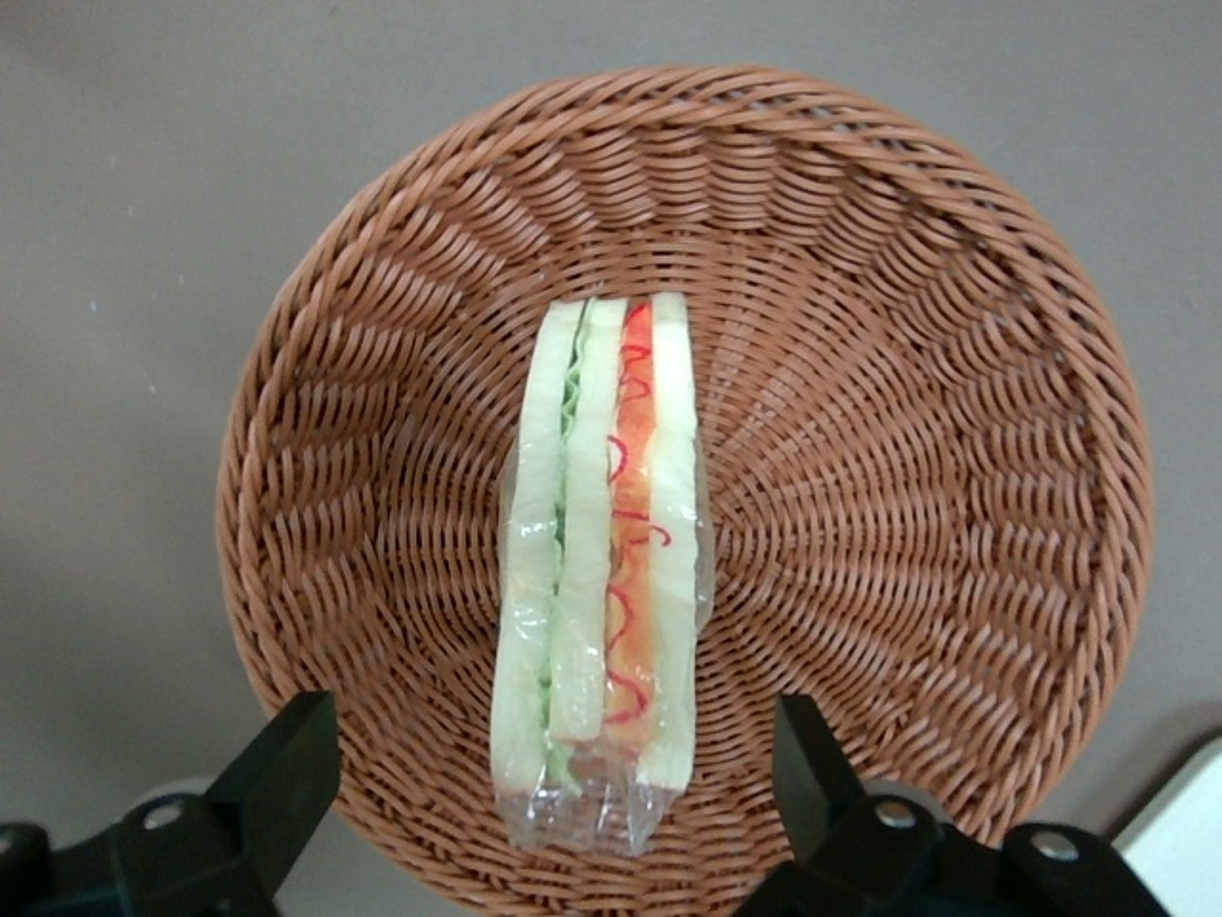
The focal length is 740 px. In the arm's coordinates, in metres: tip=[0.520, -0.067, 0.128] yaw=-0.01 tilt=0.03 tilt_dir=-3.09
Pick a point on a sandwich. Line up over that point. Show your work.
Sandwich: at (596, 575)
Where the gripper would land: (563, 698)
Error right in the picture ≈ 0.008 m
Error up in the picture ≈ 0.023 m
Picture right, in the arm's axes = (cos(yaw), sin(yaw)) = (cos(-0.01), sin(-0.01)) = (1.000, -0.010)
Picture up, in the arm's axes = (-sin(yaw), cos(yaw)) = (0.010, 1.000)
Move = error right × picture right + error up × picture up = 0.008 × (1.000, -0.010) + 0.023 × (0.010, 1.000) = (0.008, 0.023) m
Target = tip + move = (0.520, -0.067) + (0.008, 0.023) = (0.528, -0.044) m
Length of the move = √(0.008² + 0.023²) = 0.024 m
Lined up before the move (within 0.02 m)? 0.024 ≥ 0.02, so no
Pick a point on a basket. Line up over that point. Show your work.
Basket: at (917, 480)
Where the gripper would land: (563, 698)
Error right in the picture ≈ 0.120 m
Error up in the picture ≈ 0.028 m
Picture right, in the arm's axes = (cos(yaw), sin(yaw)) = (cos(-0.01), sin(-0.01)) = (1.000, -0.010)
Picture up, in the arm's axes = (-sin(yaw), cos(yaw)) = (0.010, 1.000)
Move = error right × picture right + error up × picture up = 0.120 × (1.000, -0.010) + 0.028 × (0.010, 1.000) = (0.120, 0.027) m
Target = tip + move = (0.520, -0.067) + (0.120, 0.027) = (0.640, -0.040) m
Length of the move = √(0.120² + 0.027²) = 0.123 m
Lined up before the move (within 0.02 m)? 0.123 ≥ 0.02, so no
